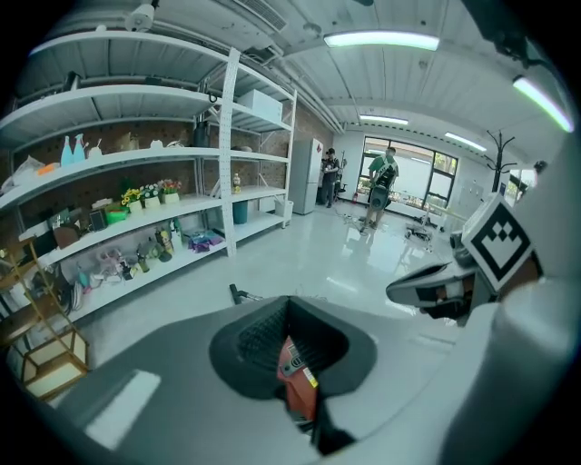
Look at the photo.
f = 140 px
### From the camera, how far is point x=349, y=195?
461 cm

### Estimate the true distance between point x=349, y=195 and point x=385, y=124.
266 cm

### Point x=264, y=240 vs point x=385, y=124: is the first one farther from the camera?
no

